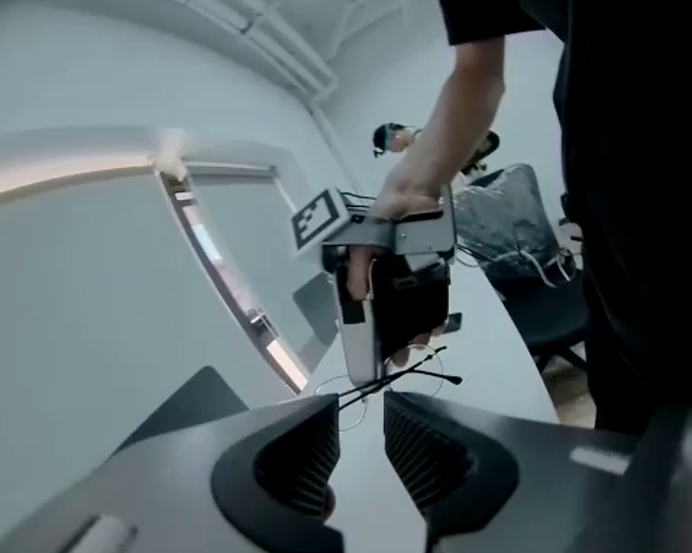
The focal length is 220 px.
Q: Give me the range from the camera to pixel (x=510, y=264).
A. 3.77m
B. 7.37m
C. 1.93m
D. 0.99m
A: D
Q: Give me the range from the camera to pixel (x=164, y=251).
A. 0.61m
B. 1.22m
A: A
Q: Give me the range from the camera to pixel (x=423, y=107).
A. 0.28m
B. 0.54m
C. 1.94m
D. 1.02m
A: C
Q: Give me the range from the camera to pixel (x=433, y=356).
A. 0.46m
B. 0.92m
A: A
Q: Give me the range from the camera to pixel (x=408, y=408).
A. 0.04m
B. 0.14m
C. 0.26m
D. 0.08m
A: D
